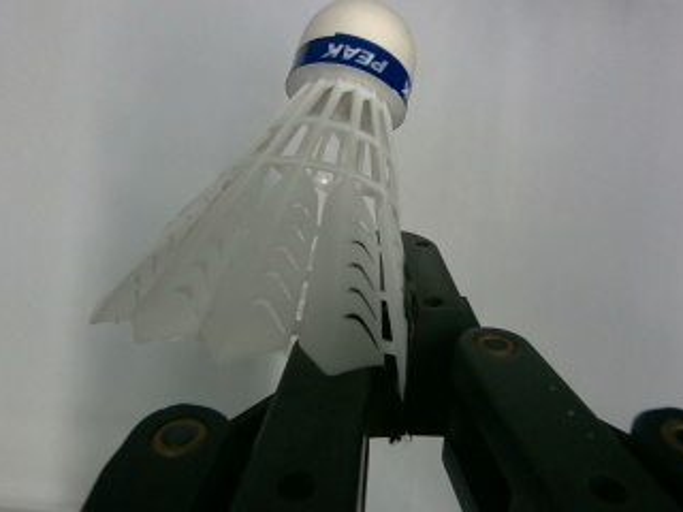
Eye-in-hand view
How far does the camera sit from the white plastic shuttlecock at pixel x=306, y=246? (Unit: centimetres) The z-distance from the camera to the white plastic shuttlecock at pixel x=306, y=246 is 8.3 cm.
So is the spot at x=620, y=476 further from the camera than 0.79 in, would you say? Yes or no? yes
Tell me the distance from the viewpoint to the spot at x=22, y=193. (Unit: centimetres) Relative to the camera, the spot at x=22, y=193 sits at a depth of 22.9 cm.
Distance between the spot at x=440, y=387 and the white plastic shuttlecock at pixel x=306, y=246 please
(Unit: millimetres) In the real scene, the spot at x=440, y=387 and the white plastic shuttlecock at pixel x=306, y=246 are separated by 34 mm, point to point.
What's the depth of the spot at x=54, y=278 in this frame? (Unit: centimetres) Looking through the camera, the spot at x=54, y=278 is about 22.9 cm away.
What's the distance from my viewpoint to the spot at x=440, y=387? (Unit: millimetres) The spot at x=440, y=387 is at a depth of 79 mm.
